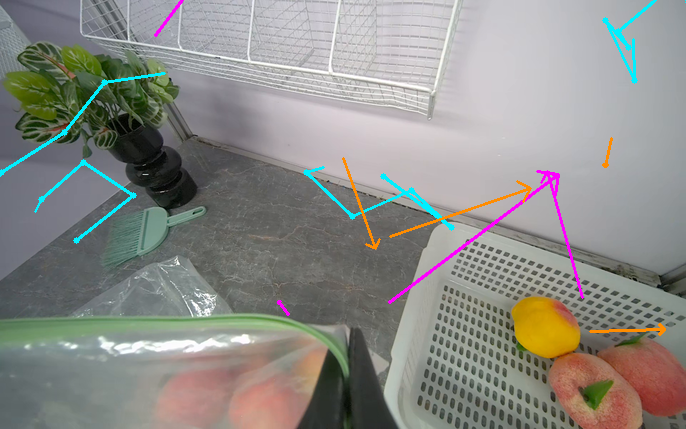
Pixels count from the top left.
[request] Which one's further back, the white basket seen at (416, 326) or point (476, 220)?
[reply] Point (476, 220)
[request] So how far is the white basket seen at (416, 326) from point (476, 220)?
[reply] 29.2cm
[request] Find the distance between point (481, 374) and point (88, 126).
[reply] 65.9cm
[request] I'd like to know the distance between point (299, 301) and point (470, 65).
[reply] 42.4cm
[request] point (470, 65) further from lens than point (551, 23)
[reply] Yes
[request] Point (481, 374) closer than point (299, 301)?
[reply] Yes
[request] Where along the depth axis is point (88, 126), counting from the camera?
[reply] 35.3cm
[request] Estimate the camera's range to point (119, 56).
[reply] 39.2cm
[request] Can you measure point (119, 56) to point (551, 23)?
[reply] 61.8cm
